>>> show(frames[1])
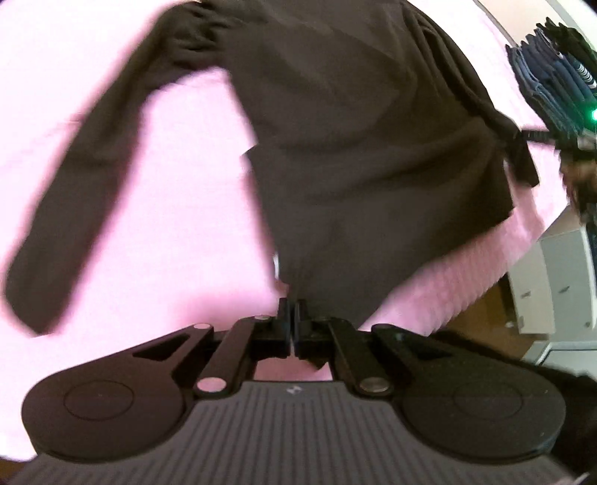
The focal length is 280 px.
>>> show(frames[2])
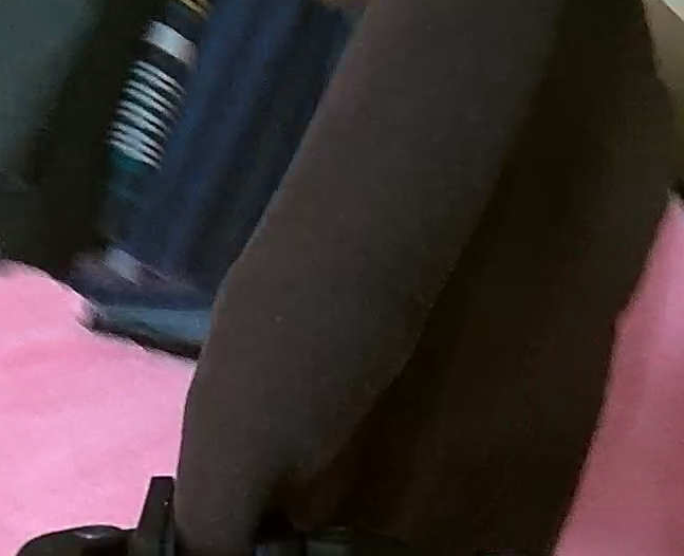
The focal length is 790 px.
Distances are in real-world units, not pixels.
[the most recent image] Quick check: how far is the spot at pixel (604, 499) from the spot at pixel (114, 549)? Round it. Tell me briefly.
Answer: Just about 48 centimetres.
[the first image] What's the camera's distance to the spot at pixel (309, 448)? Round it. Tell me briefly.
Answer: Estimated at 4 centimetres.
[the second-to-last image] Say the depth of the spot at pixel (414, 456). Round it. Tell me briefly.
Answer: Around 4 centimetres.
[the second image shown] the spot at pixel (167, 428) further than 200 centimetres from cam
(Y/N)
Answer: N.
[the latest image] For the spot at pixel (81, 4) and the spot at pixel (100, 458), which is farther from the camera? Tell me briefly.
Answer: It's the spot at pixel (100, 458).
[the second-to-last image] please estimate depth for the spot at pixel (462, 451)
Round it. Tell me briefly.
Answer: Around 4 centimetres.
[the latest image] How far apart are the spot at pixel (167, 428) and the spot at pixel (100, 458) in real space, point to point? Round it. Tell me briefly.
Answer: Best guess: 8 centimetres.
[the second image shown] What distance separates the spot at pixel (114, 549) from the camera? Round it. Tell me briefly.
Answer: 10 centimetres from the camera.
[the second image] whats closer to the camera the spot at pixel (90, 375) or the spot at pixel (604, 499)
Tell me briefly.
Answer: Looks like the spot at pixel (604, 499).
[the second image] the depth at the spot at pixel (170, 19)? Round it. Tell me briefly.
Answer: About 50 centimetres from the camera.
